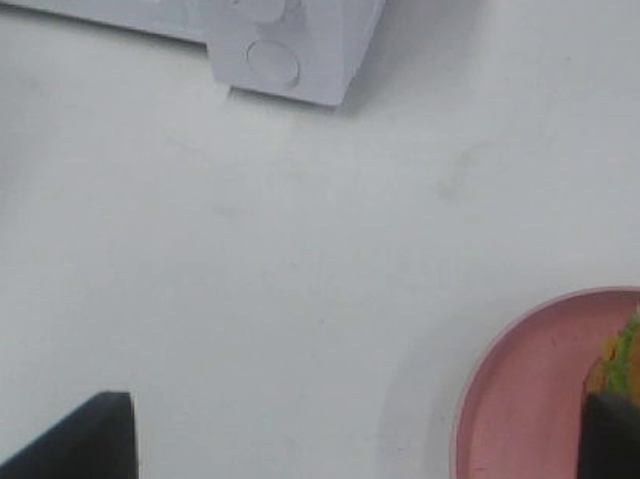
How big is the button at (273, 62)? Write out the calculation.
Real size ≈ 3.5 cm
Edge pixels: (248, 50), (297, 74)
Size in pixels = √((297 - 248)² + (74 - 50)²) = 55 px
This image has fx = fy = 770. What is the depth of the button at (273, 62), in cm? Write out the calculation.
Depth = focal length · real size / size in pixels = 770 · 3.5 / 55 = 49.0 cm
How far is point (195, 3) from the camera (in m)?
0.479
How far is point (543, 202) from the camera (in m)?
0.496
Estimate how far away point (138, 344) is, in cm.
43.3
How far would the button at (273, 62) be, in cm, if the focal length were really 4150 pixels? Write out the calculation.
Depth = focal length · real size / size in pixels = 4150 · 3.5 / 55 = 264.1 cm
